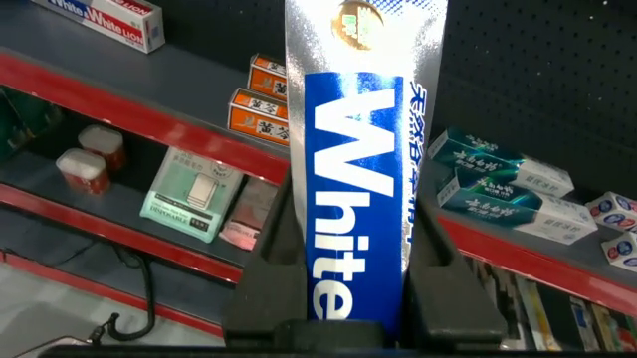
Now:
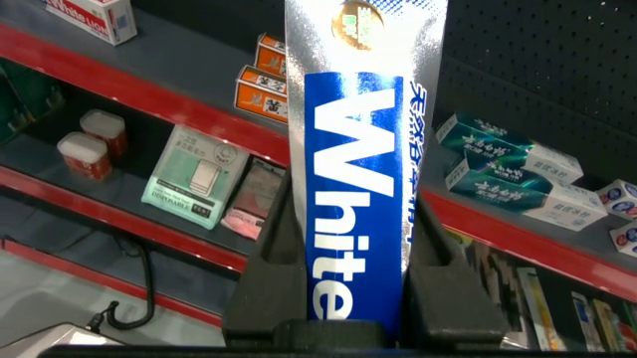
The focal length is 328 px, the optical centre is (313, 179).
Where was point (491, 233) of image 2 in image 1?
[484, 248]
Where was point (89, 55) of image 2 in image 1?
[85, 81]
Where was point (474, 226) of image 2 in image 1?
[466, 242]
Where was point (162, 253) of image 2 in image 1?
[162, 263]
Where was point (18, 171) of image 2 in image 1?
[17, 188]
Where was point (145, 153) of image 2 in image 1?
[143, 167]
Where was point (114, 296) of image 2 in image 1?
[115, 307]
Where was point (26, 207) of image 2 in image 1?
[26, 220]
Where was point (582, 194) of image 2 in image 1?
[572, 209]
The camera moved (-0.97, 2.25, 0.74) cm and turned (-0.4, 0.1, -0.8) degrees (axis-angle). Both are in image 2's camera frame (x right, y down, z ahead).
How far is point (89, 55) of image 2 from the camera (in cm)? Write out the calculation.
Same point in image 1: (85, 81)
Lens distortion: small
With the camera's turn undone = (85, 81) rotated by (0.4, -0.1, 0.8) degrees = (85, 75)
Shift in y = 75 − 55 = 20 px
Pixels from centre = 75 − 179 = -104 px
Depth = (focal length × move down − pixels from centre × move ahead) / shift = (328 × 2.25 − (-104) × 0.74) / 20 = (738 − (-76.96)) / 20 = 814.96 / 20 = 40.7 cm
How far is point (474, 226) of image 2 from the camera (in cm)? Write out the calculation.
Same point in image 1: (466, 242)
Lens distortion: small
With the camera's turn undone = (466, 242) rotated by (0.4, -0.1, 0.8) degrees = (464, 242)
Shift in y = 242 − 226 = 16 px
Pixels from centre = 242 − 179 = 63 px
Depth = (focal length × move down − pixels from centre × move ahead) / shift = (328 × 2.25 − 63 × 0.74) / 16 = (738 − 46.62) / 16 = 691.38 / 16 = 43.2 cm
